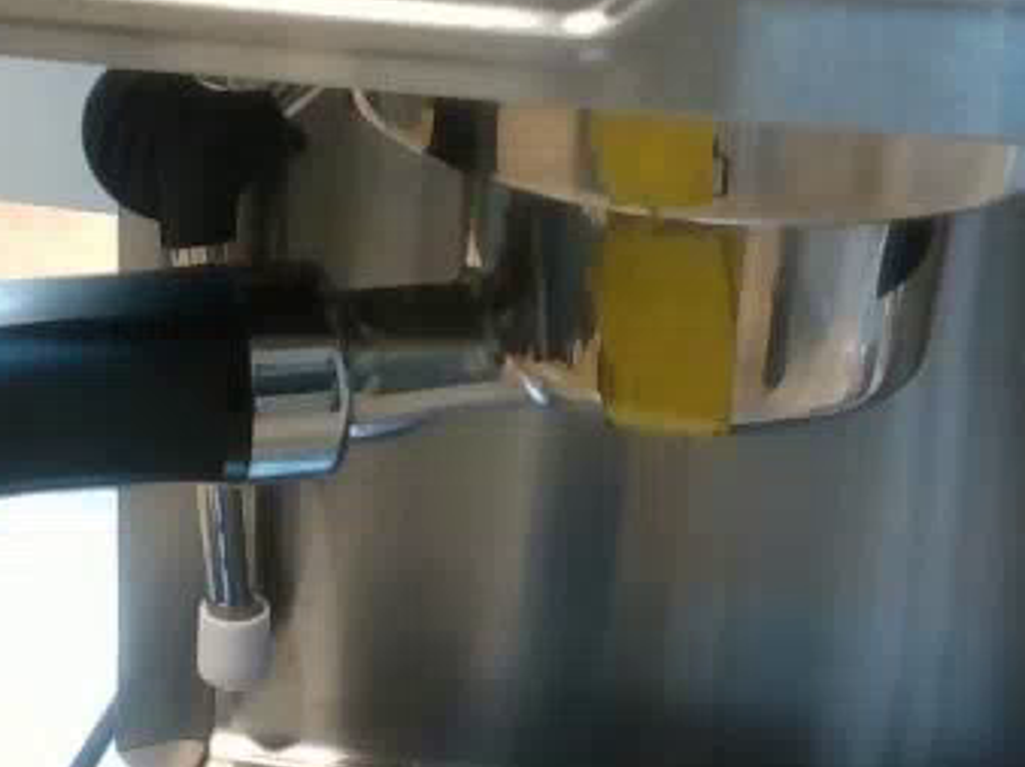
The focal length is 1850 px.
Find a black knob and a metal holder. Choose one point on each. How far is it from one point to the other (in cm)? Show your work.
Black knob: pixel (180, 150), depth ≈ 28.4 cm
Metal holder: pixel (786, 316), depth ≈ 21.5 cm
Gap across the image ≈ 8.6 cm
Depth gap = 28.4 - 21.5 = 6.9 cm
Distance = √(gap across the image² + depth gap²) = √(8.6² + 6.9²) = 11.0 cm
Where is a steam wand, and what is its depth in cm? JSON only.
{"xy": [225, 574], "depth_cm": 32.5}
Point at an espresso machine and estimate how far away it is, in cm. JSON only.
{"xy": [908, 589], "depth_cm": 31.0}
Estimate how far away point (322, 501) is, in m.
0.32
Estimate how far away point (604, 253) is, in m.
0.21
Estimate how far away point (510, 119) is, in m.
0.19
